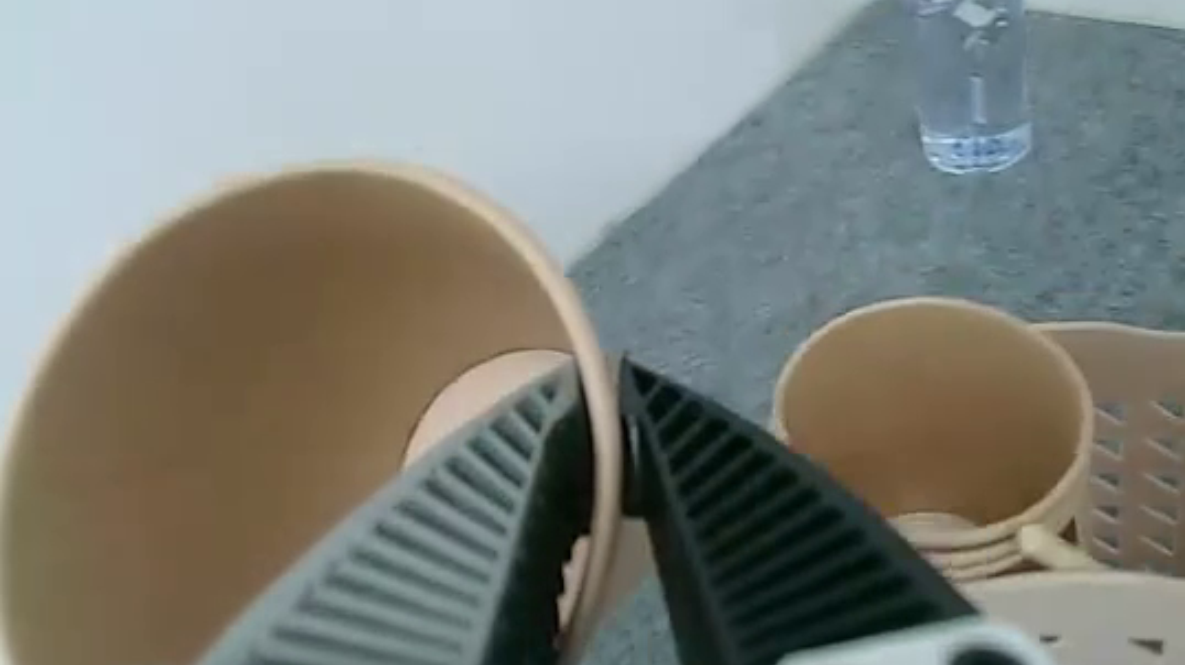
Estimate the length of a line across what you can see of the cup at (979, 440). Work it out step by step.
True span ≈ 7.3 cm
Opposite edges: (832, 320), (1073, 517)
Apparent span = √((1073 - 832)² + (517 - 320)²) = 311 px
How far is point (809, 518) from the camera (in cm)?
9.7
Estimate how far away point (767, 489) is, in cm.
10.3
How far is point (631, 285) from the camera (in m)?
0.575
